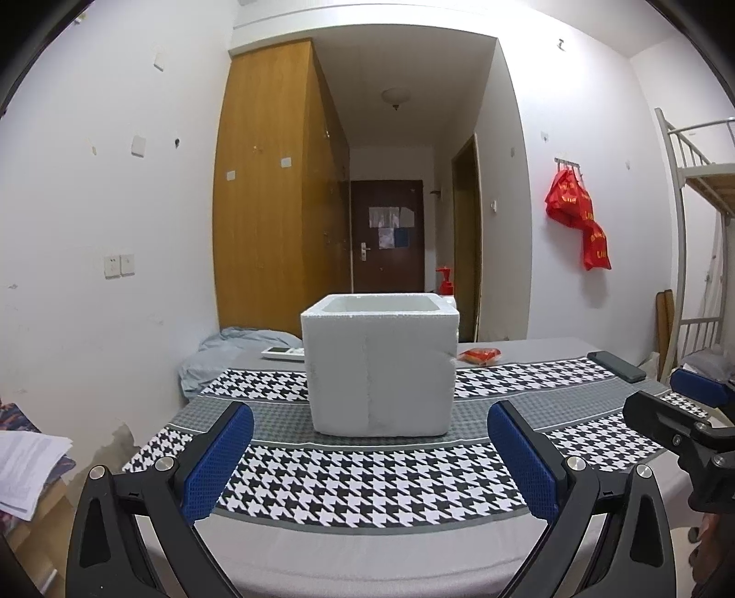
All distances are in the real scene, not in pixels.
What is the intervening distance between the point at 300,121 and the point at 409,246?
2.77 m

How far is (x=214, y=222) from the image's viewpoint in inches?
57.18

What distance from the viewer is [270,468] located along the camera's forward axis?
10.95 inches

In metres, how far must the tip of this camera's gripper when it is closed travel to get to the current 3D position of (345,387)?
0.20

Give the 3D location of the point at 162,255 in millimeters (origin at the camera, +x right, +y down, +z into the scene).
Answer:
(-964, -300, 1040)

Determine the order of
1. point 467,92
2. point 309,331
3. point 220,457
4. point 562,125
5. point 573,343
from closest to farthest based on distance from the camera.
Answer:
point 220,457
point 309,331
point 573,343
point 562,125
point 467,92

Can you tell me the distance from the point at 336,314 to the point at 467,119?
8.608ft

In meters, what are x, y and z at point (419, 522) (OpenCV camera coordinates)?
(0.045, 0.181, 0.204)

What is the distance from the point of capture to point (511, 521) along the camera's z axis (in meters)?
0.18

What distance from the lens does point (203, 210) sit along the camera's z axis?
1.34 meters

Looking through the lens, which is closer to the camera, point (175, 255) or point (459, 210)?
point (175, 255)

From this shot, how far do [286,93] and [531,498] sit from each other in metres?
1.94

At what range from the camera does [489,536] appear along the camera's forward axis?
17.5 centimetres

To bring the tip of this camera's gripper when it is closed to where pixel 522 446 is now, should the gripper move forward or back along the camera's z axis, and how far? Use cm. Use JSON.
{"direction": "back", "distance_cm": 5.3}

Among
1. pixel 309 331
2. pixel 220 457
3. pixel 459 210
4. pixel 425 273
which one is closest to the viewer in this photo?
pixel 220 457

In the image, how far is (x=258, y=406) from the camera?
417 millimetres

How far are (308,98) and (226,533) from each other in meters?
1.96

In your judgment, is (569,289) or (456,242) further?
(456,242)

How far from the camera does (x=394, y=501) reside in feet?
0.77

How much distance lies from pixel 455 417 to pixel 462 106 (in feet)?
9.38

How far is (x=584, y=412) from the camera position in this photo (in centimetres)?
32.9

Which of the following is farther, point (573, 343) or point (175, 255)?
point (175, 255)

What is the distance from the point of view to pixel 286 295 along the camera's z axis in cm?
154.2

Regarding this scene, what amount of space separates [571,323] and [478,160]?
57.75 inches

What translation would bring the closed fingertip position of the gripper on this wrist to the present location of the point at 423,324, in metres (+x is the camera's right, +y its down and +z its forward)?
(0.058, -0.030, 0.169)

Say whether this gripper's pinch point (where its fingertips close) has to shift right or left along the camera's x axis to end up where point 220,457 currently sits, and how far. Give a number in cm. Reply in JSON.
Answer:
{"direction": "left", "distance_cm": 5.0}

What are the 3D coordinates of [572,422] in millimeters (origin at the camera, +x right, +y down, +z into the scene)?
(294, 148, 313)
